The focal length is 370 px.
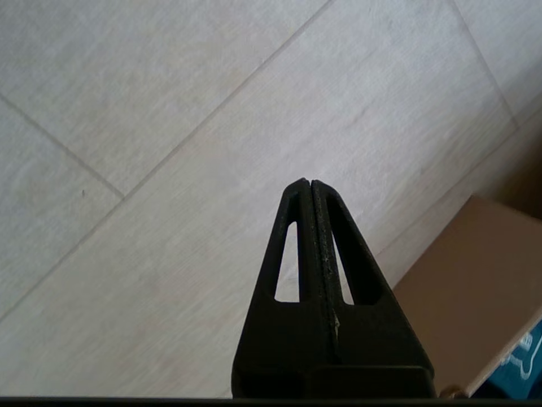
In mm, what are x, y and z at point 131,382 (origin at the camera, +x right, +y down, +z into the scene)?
(-137, 177, 359)

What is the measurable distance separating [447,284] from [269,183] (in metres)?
0.190

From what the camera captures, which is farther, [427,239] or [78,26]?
[427,239]

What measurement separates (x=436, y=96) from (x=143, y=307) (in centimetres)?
32.7

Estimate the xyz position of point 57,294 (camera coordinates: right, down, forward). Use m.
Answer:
(-0.183, 0.078, 0.316)

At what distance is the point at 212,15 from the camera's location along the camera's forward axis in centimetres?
27.1

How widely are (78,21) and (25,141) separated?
9.5 centimetres

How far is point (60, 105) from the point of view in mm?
271

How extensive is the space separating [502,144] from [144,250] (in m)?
0.352

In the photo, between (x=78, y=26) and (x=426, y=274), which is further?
(x=426, y=274)

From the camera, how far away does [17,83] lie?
26.0 centimetres

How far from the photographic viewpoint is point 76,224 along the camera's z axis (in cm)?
30.0

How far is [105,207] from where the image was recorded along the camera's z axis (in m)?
0.301

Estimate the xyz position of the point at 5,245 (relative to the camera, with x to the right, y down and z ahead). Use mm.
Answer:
(-211, 34, 294)

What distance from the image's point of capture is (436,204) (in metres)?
0.362

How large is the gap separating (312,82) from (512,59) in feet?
0.617

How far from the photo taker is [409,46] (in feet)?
0.998

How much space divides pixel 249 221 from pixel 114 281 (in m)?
0.129

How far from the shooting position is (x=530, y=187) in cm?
37.5

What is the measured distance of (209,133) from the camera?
0.981ft

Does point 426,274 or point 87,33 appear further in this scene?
point 426,274
